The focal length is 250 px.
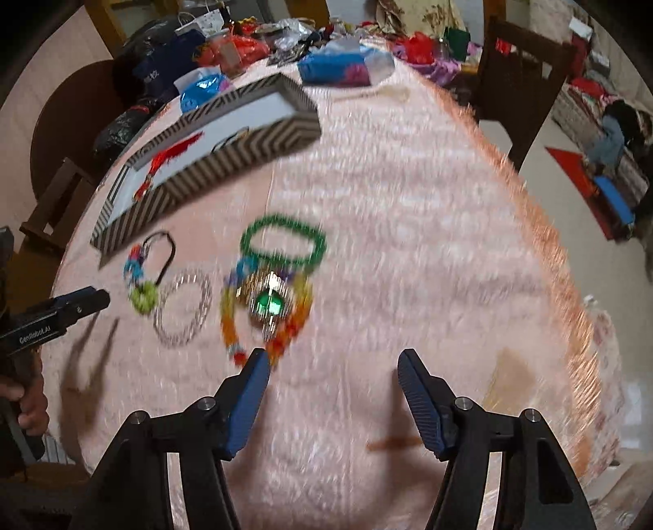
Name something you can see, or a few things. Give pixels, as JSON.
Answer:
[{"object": "rainbow necklace", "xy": [265, 310]}]

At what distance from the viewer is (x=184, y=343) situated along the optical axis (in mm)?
164

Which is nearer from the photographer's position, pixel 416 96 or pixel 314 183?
pixel 314 183

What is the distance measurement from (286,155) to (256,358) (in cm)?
20.8

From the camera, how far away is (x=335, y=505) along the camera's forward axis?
102 mm

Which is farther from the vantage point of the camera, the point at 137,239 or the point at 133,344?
the point at 137,239

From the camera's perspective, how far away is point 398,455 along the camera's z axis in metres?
0.11

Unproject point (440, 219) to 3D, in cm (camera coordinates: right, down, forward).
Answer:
(8.0, -5.0, 16.3)

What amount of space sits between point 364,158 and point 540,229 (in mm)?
165

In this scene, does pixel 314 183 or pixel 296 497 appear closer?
pixel 296 497

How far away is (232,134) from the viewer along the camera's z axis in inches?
11.20

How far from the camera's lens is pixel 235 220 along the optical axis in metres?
0.20

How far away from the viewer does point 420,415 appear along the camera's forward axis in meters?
0.08

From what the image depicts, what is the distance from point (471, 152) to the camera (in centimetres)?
18.7

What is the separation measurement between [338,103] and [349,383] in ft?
1.07

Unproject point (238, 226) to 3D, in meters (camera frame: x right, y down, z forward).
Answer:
(-0.077, -0.053, 0.200)

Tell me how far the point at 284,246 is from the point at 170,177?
160 millimetres

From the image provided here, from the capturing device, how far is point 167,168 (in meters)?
0.30
